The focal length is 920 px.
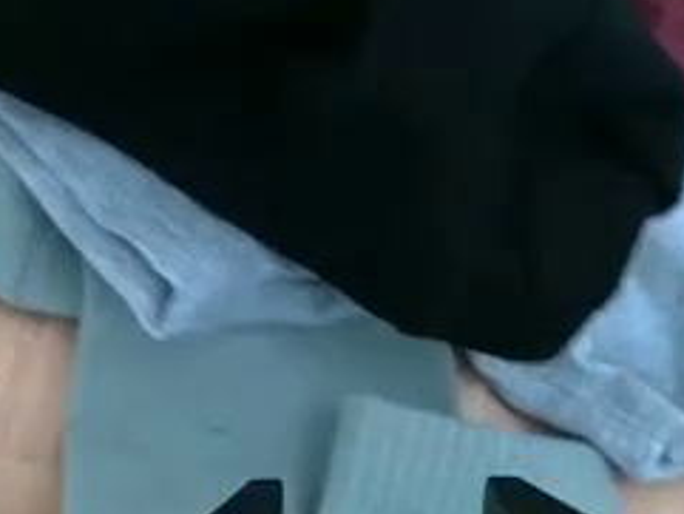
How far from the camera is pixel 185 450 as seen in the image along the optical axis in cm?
19.1

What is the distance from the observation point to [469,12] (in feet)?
0.513

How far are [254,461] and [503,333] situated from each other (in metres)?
0.060

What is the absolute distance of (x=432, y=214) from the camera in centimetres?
16.7

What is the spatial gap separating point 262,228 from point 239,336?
31mm

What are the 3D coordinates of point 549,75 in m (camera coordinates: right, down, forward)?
(0.035, -0.031, 0.164)

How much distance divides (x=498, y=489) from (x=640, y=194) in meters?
0.094

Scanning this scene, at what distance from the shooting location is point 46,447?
0.617 ft

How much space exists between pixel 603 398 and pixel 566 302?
0.055 meters

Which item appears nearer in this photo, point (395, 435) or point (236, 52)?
point (236, 52)

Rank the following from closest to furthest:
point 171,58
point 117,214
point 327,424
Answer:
point 171,58
point 117,214
point 327,424

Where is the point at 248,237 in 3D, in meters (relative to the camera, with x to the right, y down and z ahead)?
(-0.019, -0.004, 0.187)

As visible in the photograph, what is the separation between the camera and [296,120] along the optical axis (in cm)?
16.4

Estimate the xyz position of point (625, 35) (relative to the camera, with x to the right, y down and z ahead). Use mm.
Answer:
(49, -38, 167)

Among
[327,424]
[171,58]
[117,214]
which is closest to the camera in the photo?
[171,58]

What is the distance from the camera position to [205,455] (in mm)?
192

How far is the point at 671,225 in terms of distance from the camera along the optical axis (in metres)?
0.248

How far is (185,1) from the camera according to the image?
0.153 metres

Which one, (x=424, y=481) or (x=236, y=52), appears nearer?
(x=236, y=52)

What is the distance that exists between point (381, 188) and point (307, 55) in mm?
26

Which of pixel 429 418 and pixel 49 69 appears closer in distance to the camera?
pixel 49 69

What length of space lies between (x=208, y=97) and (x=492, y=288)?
6.4 centimetres

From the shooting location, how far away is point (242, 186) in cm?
17.6
